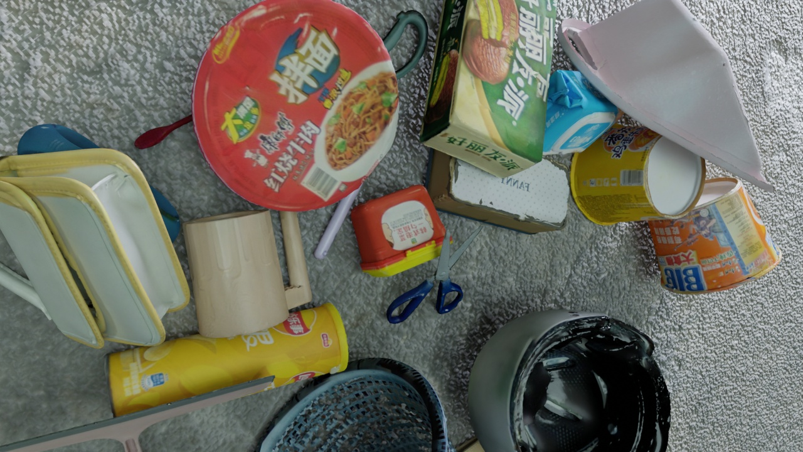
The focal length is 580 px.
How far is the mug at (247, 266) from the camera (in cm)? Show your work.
Edge pixels: (238, 212), (257, 332)
Actual size: about 11.7 cm
Size in the image = sqrt((257 - 238)^2 + (332 - 212)^2) = 121 px
Depth = focal length * actual size / size in the image = 580 * 11.7 / 121 = 56.1 cm
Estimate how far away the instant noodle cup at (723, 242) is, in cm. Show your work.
Edge pixels: (660, 282), (765, 226)
Actual size: about 16.0 cm
Size in the image = sqrt((765 - 660)^2 + (282 - 226)^2) = 119 px
Depth = focal length * actual size / size in the image = 580 * 16.0 / 119 = 78.0 cm
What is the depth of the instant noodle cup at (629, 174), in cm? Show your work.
Edge pixels: (569, 174), (705, 174)
Actual size: about 17.2 cm
Size in the image = 705 - 569 = 136 px
Depth = focal length * actual size / size in the image = 580 * 17.2 / 136 = 73.4 cm
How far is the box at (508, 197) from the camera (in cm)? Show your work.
Edge pixels: (426, 185), (569, 197)
Actual size: about 16.5 cm
Size in the image = sqrt((569 - 426)^2 + (197 - 185)^2) = 144 px
Depth = focal length * actual size / size in the image = 580 * 16.5 / 144 = 66.5 cm
